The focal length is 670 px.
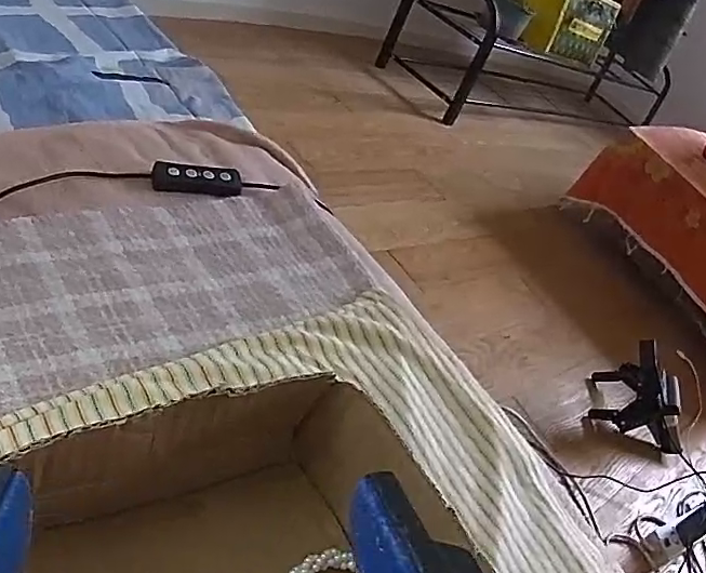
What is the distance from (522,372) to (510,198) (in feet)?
2.072

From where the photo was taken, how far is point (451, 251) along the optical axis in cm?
128.3

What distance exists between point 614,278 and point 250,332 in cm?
135.4

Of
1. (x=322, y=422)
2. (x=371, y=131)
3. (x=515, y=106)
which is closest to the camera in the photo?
(x=322, y=422)

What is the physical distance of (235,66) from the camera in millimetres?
1548

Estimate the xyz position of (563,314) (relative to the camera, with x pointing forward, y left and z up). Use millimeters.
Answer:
(1303, -430, -51)

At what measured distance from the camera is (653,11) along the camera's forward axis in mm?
2100

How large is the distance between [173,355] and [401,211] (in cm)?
100.2

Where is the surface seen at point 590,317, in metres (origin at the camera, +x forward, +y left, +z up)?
(1.349, -0.508, -0.059)

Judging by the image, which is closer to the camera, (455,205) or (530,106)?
(455,205)

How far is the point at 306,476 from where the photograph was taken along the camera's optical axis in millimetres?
325

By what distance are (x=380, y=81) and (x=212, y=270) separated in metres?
1.541

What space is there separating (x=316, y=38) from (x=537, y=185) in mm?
780

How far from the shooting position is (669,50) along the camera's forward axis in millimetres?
2191

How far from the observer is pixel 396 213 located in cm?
130.6

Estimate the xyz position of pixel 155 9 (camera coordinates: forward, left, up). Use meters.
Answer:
(1.613, 0.493, 0.747)

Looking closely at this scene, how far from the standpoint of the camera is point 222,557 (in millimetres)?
275

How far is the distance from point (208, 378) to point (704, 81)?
117.97 inches

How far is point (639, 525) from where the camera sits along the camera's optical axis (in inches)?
37.05

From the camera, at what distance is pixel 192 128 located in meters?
0.562

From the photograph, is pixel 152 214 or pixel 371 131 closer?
pixel 152 214

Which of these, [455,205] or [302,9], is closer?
[455,205]

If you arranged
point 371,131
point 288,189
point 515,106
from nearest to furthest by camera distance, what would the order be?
point 288,189
point 371,131
point 515,106
